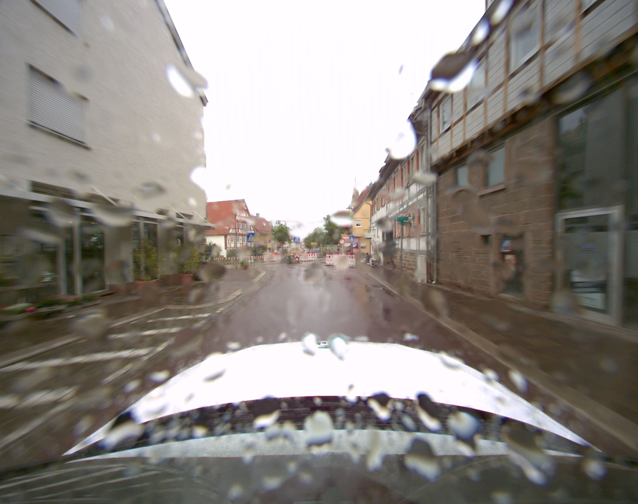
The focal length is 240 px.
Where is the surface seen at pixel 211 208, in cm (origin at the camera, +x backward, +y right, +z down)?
(-4780, -2248, -825)

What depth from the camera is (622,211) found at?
410 centimetres

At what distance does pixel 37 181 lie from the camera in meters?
5.57

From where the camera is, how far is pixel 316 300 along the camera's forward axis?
285 inches

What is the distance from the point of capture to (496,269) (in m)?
6.73

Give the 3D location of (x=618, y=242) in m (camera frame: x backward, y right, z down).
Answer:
(-4.16, 5.14, -0.14)

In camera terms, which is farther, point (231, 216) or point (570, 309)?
point (231, 216)

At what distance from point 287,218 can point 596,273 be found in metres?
25.4

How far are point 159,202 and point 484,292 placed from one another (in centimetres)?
1190

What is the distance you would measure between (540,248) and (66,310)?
11095mm

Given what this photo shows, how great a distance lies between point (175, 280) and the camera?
1022 centimetres

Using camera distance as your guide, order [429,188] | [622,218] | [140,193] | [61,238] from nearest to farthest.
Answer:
[622,218]
[61,238]
[140,193]
[429,188]

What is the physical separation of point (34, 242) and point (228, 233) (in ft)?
129

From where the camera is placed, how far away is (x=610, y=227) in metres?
4.23

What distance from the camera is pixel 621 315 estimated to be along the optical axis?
410cm

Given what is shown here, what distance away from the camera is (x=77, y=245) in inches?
265

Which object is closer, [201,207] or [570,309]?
[570,309]

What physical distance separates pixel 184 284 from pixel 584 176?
1625 cm

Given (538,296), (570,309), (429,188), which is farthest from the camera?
(429,188)

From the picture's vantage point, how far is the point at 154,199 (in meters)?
9.09

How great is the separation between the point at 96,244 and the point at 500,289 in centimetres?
1370

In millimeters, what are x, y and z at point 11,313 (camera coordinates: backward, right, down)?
(-4501, -5879, 1162)

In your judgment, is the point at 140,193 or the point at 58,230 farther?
the point at 140,193
